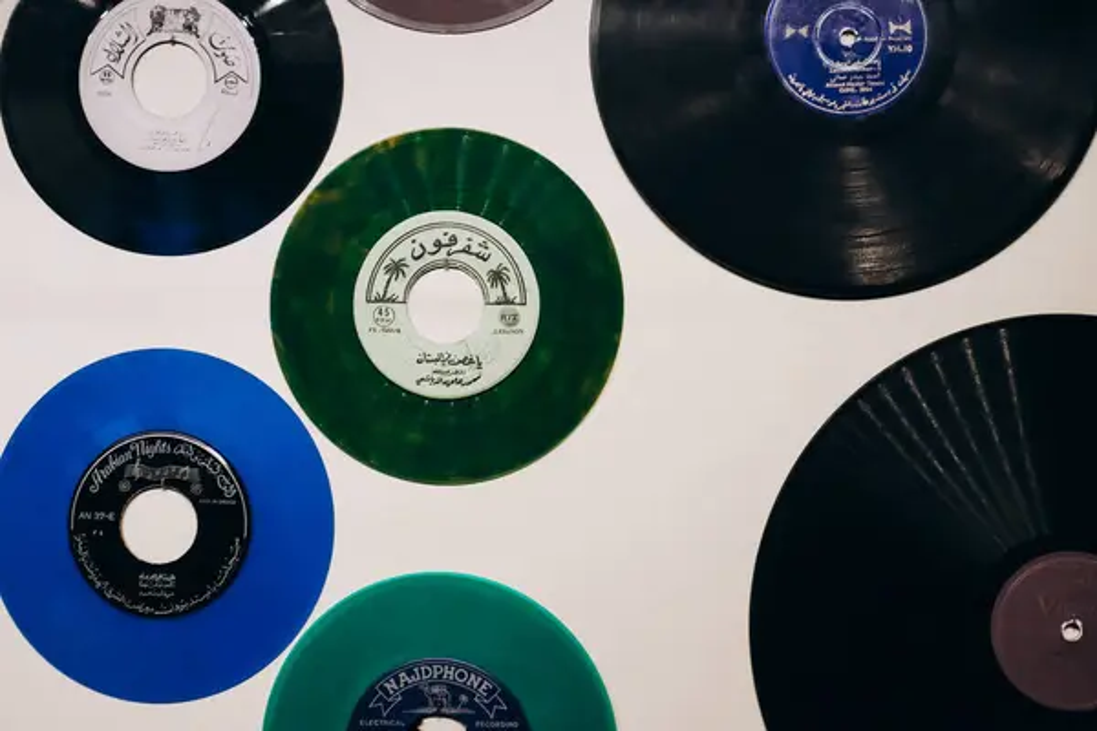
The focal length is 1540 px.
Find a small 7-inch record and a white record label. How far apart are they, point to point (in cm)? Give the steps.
Small 7-inch record: pixel (501, 265), depth ≈ 75.4 cm
White record label: pixel (470, 260), depth ≈ 75.5 cm
Difference across the image ≈ 1.6 cm
Depth difference = 75.5 - 75.4 = 0.1 cm
Total distance = √(difference across the image² + depth difference²) = √(1.6² + 0.1²) = 1.6 cm
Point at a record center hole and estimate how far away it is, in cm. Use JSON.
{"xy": [159, 527], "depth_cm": 76.7}
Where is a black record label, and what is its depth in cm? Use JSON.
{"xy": [138, 479], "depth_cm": 76.4}
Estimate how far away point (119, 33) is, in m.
0.76
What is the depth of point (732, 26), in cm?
74.1
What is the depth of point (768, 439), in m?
0.76
